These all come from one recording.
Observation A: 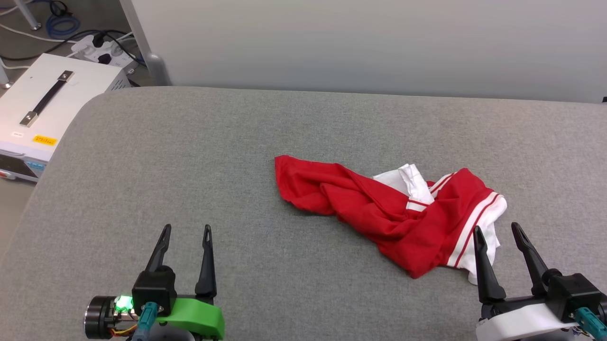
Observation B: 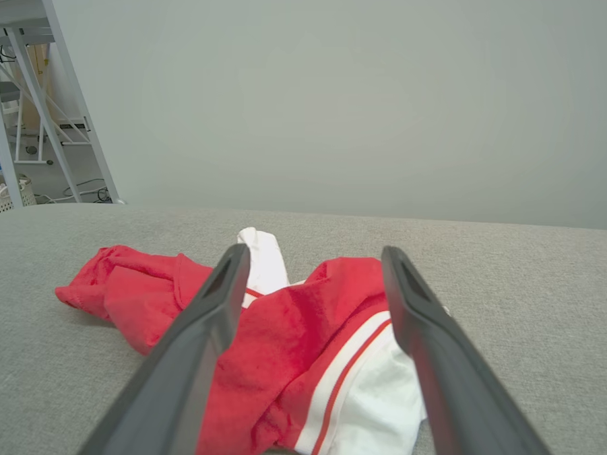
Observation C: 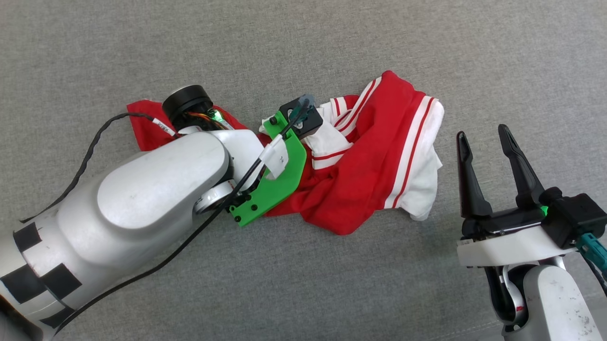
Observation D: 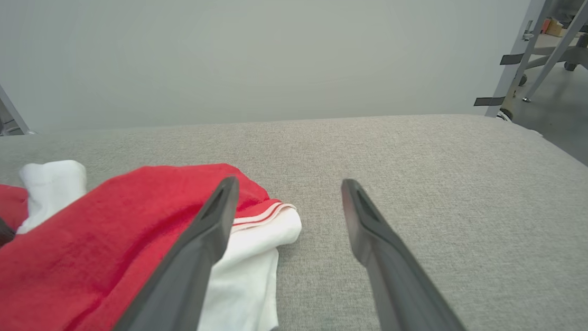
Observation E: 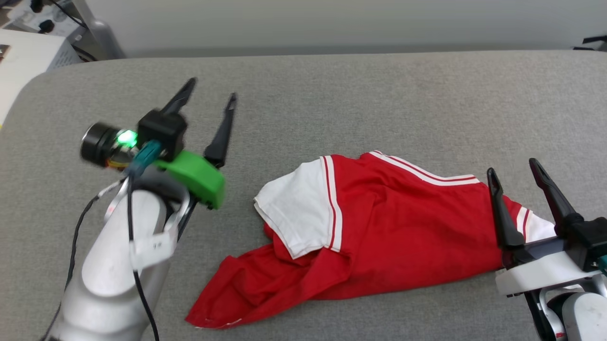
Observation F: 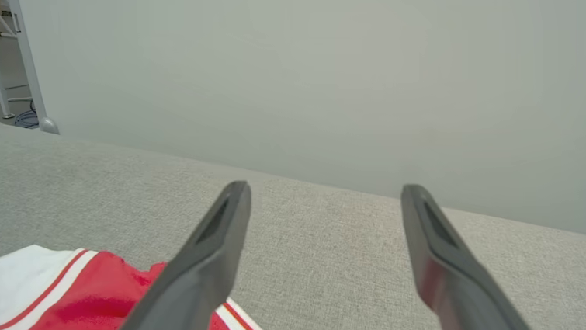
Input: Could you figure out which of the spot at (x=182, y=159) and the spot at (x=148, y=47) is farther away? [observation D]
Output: the spot at (x=148, y=47)
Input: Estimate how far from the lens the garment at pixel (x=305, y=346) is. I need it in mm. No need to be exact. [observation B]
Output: 210 millimeters
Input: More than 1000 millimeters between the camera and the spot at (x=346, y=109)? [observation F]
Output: no
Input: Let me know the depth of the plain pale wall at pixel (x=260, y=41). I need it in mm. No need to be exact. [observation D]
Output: 518 millimeters
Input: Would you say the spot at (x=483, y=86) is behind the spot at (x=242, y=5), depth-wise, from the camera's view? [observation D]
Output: yes
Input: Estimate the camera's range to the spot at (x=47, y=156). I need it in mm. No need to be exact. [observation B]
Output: 2250 millimeters
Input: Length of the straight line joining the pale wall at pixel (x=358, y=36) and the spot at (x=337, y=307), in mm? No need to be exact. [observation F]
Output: 418 millimeters
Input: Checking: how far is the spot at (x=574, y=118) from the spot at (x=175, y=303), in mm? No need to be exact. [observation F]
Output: 638 millimeters
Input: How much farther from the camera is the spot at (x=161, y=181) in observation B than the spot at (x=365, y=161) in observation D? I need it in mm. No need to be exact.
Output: 524 millimeters
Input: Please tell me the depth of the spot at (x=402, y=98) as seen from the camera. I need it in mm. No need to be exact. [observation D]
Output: 596 millimeters
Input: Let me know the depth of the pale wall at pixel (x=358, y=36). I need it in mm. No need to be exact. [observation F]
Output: 567 millimeters
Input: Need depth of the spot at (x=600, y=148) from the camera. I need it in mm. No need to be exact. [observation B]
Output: 539 millimeters
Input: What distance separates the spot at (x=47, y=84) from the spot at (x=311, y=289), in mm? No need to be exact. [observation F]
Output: 769 millimeters
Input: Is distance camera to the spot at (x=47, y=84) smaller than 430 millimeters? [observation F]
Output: no
